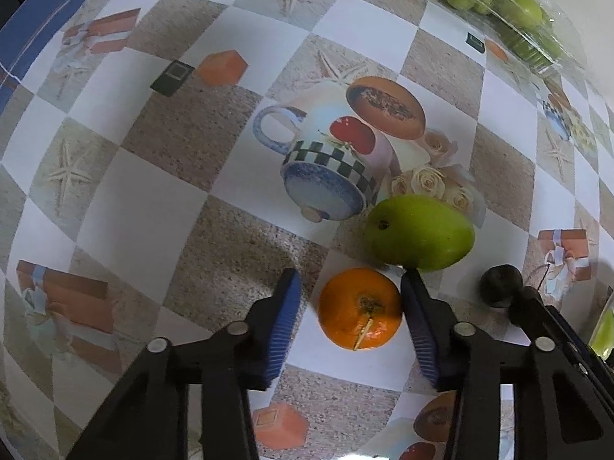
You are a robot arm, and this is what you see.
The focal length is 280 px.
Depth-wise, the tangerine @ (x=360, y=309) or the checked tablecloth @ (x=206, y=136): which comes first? The tangerine.
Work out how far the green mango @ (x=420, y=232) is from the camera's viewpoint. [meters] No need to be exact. Depth: 0.11 m.
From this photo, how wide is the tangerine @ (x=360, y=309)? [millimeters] Probably around 34 mm.
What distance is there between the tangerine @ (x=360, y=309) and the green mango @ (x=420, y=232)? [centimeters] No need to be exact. Just about 4 cm.
